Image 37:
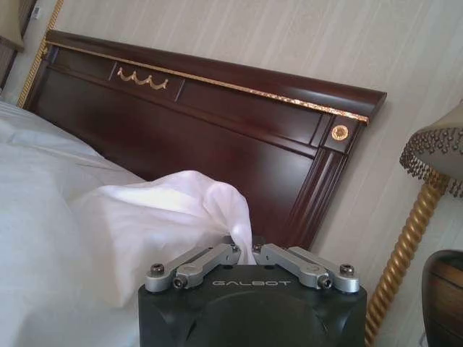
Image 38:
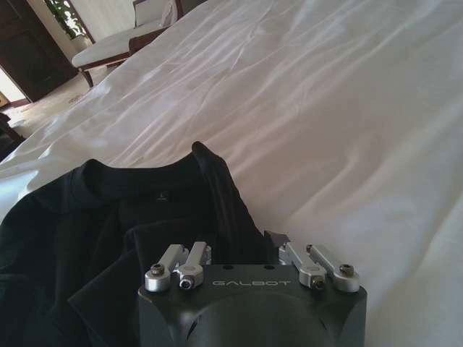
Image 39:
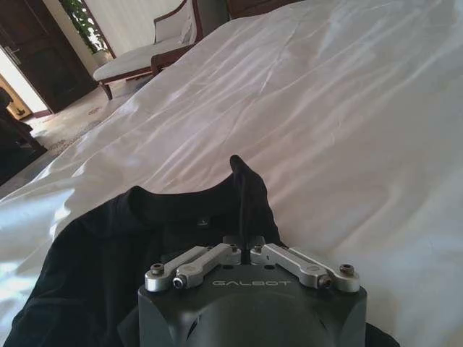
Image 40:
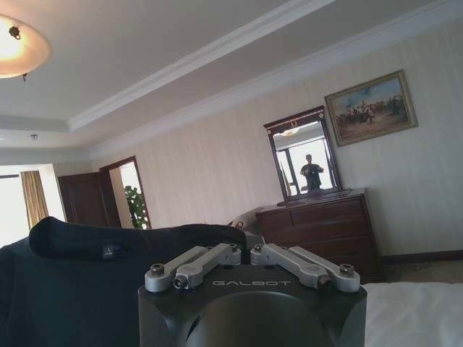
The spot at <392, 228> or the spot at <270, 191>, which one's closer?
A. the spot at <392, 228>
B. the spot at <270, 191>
A
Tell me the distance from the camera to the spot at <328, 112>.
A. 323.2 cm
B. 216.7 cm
A
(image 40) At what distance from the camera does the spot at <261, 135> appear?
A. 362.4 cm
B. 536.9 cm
A
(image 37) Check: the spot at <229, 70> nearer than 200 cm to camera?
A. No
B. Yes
B
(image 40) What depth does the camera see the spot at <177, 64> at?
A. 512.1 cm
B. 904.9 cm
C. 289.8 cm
C
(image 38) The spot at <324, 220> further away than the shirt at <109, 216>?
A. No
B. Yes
A
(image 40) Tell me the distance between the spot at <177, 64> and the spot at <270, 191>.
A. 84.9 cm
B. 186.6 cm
B
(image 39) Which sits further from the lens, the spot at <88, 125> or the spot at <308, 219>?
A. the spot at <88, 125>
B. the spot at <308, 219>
A
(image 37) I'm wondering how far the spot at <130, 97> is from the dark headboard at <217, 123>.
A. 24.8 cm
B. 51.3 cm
B
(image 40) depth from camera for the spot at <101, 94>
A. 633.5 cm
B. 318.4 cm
B
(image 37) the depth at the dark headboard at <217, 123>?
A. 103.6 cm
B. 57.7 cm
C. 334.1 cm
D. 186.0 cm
A
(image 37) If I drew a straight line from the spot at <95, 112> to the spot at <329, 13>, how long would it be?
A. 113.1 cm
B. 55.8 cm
A
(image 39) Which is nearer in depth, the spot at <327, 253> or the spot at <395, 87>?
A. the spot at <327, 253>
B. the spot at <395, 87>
A
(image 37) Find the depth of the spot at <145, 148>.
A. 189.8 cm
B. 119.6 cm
B
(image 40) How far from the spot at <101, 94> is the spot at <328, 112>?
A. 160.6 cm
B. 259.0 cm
B
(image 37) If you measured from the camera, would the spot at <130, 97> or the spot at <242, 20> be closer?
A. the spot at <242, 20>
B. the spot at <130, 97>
A
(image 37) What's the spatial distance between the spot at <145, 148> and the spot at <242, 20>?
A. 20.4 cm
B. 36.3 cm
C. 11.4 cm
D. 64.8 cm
D
